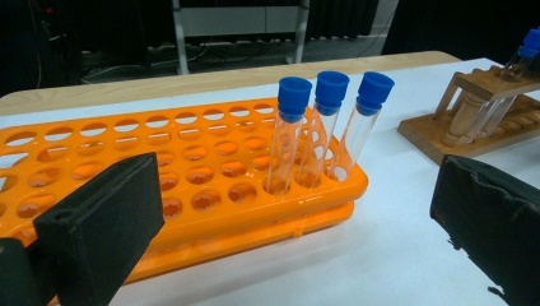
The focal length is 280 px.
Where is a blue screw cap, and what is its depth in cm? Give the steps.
Location: (294, 86)
Endpoints: (291, 122), (296, 76)
Size in pixels = √((296 - 291)² + (122 - 76)²) = 46 px
Physical size ≈ 2.3 cm
Depth = focal length · physical size / size in pixels = 280 · 2.3 / 46 = 14.0 cm
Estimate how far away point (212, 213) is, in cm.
15.9
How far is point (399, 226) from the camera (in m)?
0.22
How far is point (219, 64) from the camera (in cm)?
187.3
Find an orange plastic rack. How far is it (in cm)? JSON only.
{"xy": [209, 140], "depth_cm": 20.7}
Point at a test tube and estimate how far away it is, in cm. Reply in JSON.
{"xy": [377, 84], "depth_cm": 14.0}
